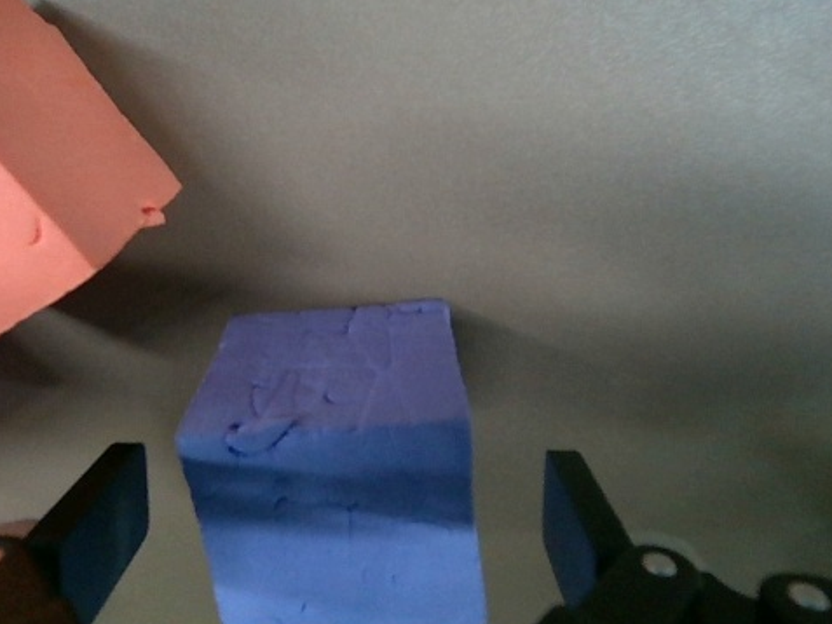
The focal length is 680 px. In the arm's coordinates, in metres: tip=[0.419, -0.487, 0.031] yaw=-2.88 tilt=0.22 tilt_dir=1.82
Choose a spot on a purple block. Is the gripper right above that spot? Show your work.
Purple block: at (335, 481)
Going straight down, the gripper lands at: (346, 484)
Gap right in the image ≈ 0.000 m
Gap up in the image ≈ 0.016 m
Image right, in the arm's axes = (cos(yaw), sin(yaw)) = (cos(-2.88), sin(-2.88)) = (-0.966, -0.259)
Image up, in the arm's axes = (-sin(yaw), cos(yaw)) = (0.259, -0.966)
Move = gap right × image right + gap up × image up = 0.000 × (-0.966, -0.259) + 0.016 × (0.259, -0.966) = (0.004, -0.015) m
Target = tip + move = (0.419, -0.487) + (0.004, -0.015) = (0.423, -0.502) m
Length of the move = √(0.004² + (-0.015)²) = 0.016 m
Lined up (within 0.02 m)? 0.016 < 0.02, so yes
